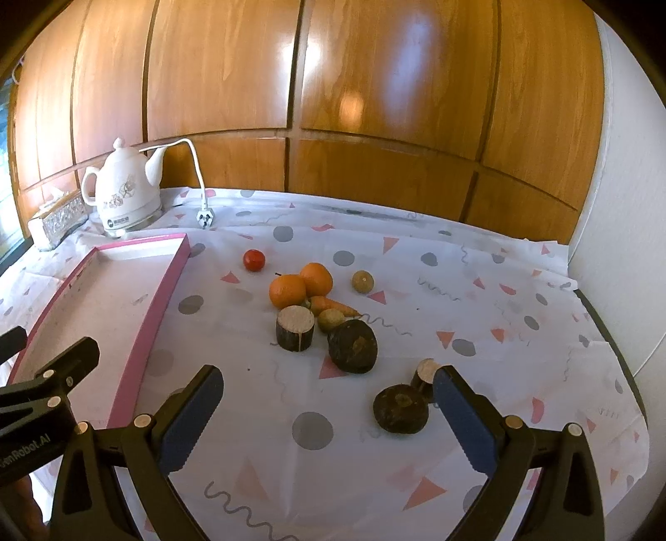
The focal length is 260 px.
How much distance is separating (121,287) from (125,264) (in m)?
0.064

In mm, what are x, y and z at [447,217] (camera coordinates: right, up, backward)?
(259, 157, -494)

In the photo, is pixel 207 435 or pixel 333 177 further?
pixel 333 177

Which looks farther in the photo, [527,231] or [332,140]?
[527,231]

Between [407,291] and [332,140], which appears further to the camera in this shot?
[332,140]

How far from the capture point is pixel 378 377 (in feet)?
0.700

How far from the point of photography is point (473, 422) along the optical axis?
68 mm

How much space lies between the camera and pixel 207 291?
27.1cm

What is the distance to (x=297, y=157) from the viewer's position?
0.459m

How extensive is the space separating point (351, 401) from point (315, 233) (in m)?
0.253

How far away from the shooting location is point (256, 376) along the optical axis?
0.199 m

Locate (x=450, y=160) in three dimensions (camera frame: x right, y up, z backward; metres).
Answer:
(0.247, 0.260, -0.423)

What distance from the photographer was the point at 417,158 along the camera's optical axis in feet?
1.418

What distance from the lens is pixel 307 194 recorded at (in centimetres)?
47.6

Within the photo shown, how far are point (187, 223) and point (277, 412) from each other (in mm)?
389

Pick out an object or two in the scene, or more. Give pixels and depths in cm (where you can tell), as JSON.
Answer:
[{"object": "white wall", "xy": [620, 232]}, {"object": "small carrot", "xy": [333, 306], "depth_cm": 26.4}, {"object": "shallow pink-edged tray", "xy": [166, 286], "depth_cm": 23.9}, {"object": "small red tomato", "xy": [254, 259], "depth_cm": 30.6}]

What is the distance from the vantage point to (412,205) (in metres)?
0.490

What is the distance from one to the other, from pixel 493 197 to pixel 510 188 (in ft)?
0.175
